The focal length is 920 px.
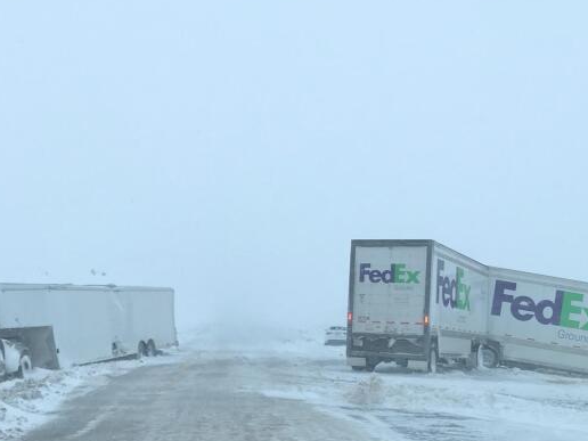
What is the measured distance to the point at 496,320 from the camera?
31.9 metres

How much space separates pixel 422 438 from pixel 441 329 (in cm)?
1598

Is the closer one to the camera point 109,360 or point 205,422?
point 205,422

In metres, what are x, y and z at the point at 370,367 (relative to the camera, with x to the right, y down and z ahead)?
(2.40, 4.58, 28.61)

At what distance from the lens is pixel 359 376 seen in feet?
83.7

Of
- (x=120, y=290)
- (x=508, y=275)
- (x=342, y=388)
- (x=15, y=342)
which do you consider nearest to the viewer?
(x=342, y=388)

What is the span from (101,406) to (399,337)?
11994 mm

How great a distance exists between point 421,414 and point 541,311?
15.7 m

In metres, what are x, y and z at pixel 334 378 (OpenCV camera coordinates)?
(1.08, 4.22, 24.46)

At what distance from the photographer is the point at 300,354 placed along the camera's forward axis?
4095 centimetres

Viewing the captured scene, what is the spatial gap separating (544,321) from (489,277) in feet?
9.60

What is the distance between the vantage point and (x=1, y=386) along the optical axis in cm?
2252

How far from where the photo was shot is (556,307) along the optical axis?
1189 inches

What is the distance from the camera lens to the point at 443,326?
28439 millimetres

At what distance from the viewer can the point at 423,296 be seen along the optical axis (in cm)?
2725

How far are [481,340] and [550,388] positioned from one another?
823 centimetres

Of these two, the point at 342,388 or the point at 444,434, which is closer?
the point at 444,434

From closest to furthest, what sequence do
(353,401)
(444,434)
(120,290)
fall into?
(444,434)
(353,401)
(120,290)

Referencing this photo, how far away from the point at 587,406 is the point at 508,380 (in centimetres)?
841

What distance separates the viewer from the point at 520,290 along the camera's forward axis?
31.4 meters

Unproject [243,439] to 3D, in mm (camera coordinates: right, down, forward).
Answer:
(-656, 2843, 11983)

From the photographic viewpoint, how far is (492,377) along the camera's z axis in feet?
90.1

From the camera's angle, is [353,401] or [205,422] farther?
[353,401]
